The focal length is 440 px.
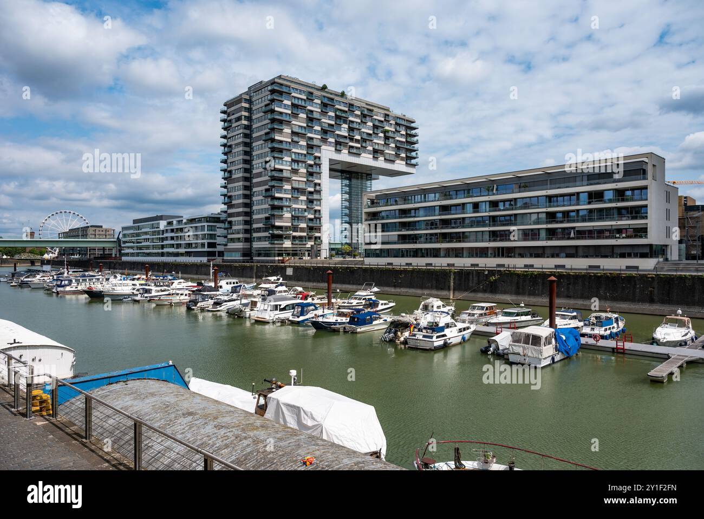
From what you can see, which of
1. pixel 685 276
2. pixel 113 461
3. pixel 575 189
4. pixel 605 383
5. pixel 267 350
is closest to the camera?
pixel 113 461

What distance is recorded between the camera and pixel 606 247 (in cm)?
6650

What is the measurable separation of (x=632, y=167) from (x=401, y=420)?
2376 inches

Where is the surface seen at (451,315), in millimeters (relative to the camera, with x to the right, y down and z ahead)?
(10006, 5613, 44500)

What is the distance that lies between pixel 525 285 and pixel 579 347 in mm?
26220

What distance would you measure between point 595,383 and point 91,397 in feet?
84.1

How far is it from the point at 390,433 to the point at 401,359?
45.2ft

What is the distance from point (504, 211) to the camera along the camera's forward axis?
77312 mm

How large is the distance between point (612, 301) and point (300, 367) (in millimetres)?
39677

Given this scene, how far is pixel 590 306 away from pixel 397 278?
30071mm

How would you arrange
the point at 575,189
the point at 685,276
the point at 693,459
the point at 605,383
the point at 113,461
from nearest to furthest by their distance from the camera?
the point at 113,461
the point at 693,459
the point at 605,383
the point at 685,276
the point at 575,189

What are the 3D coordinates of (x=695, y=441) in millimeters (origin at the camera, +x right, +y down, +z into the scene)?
(13629, 7228, 17625)

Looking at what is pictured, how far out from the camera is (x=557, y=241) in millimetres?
71062

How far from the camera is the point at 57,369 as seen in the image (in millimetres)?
22484

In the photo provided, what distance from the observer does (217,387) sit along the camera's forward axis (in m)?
21.0

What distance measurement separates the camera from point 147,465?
29.7 feet

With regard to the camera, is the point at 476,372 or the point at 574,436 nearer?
the point at 574,436

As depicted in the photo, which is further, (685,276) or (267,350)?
(685,276)

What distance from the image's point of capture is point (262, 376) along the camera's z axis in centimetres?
2756

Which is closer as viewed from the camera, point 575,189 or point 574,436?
point 574,436

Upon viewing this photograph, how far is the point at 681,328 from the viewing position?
33.4 m

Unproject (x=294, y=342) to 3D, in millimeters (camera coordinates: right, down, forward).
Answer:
(-5017, 7232, 38656)

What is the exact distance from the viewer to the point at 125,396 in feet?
42.2
